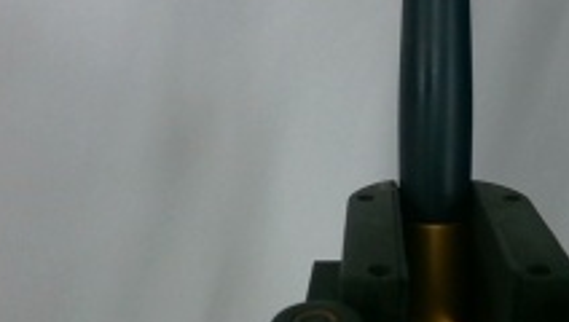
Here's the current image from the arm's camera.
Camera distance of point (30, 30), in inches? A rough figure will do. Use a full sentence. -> Measured from the camera, point (30, 30) is 7 in away.
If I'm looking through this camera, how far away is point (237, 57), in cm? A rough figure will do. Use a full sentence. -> The distance between the lens and point (237, 57) is 18 cm.
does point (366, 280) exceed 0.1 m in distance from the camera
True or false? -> False.
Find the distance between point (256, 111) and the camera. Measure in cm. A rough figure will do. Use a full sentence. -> The distance between the lens and point (256, 111) is 18 cm.
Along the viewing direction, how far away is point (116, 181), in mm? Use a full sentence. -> The camera is separated from point (116, 181) by 182 mm.
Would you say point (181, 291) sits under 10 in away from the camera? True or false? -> True.
